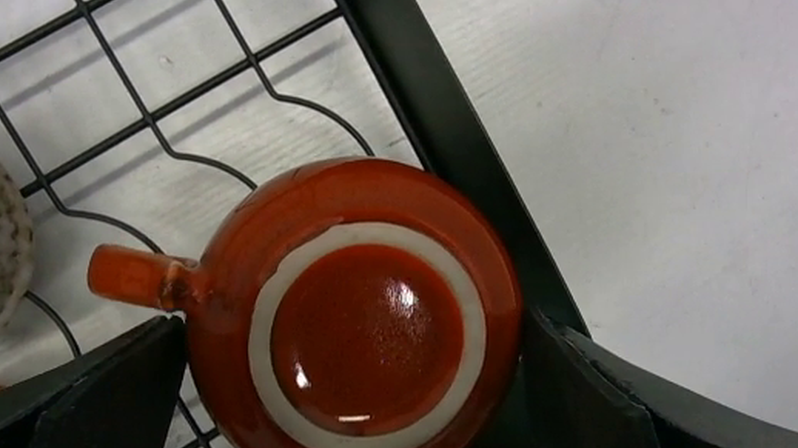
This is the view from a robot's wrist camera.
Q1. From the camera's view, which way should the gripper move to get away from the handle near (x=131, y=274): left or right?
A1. right

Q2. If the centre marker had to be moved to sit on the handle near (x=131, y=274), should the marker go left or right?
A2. left

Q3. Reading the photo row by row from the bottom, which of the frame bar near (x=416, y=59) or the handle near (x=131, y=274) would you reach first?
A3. the handle

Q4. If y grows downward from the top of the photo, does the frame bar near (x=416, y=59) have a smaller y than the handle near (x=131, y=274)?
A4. yes

